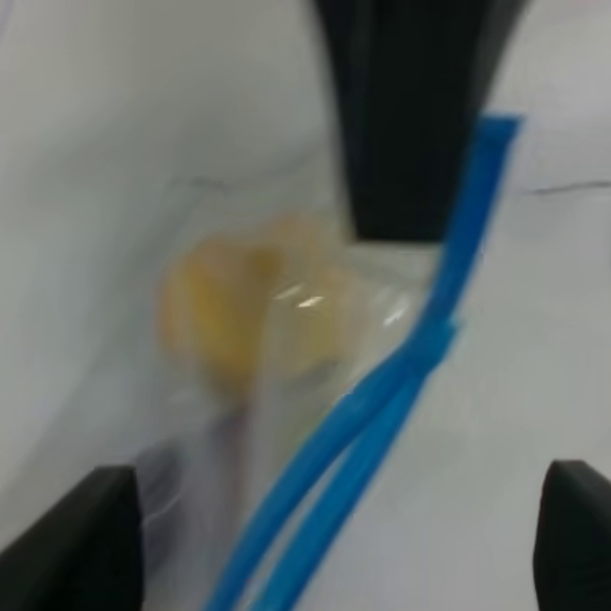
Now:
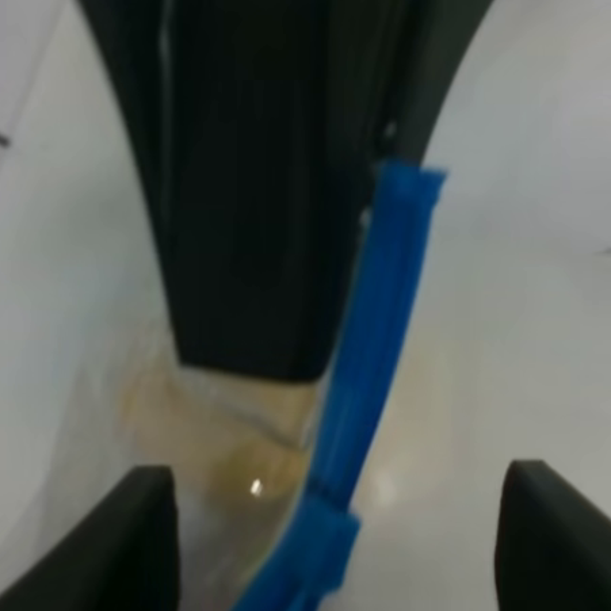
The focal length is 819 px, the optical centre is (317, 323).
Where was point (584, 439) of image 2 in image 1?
[535, 328]
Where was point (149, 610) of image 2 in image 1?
on the gripper
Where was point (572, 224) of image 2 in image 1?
[519, 161]
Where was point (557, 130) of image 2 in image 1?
[504, 83]
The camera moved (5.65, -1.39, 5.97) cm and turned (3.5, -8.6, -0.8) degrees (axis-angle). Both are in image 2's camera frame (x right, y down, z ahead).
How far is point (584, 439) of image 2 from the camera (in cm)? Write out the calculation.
Match in image 1: (535, 328)
Lens distortion: small
Without the rotation = (535, 328) rotated by (-3.5, 8.6, 0.8) degrees = (673, 384)
Disparity in x = 673 − 584 = 89 px
Pixels from centre = 673 − 317 = 356 px
Depth = (focal length × move right − pixels from centre × move ahead) ÷ disparity = (819 × 5.65 − 356 × 5.97) ÷ 89 = (4627.35 − 2125.32) ÷ 89 = 2502.03 ÷ 89 = 28.1 cm
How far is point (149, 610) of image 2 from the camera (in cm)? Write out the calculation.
Match in image 1: it moves with the camera, so can't triangulate
Depth by eye ≈ 10.2 cm
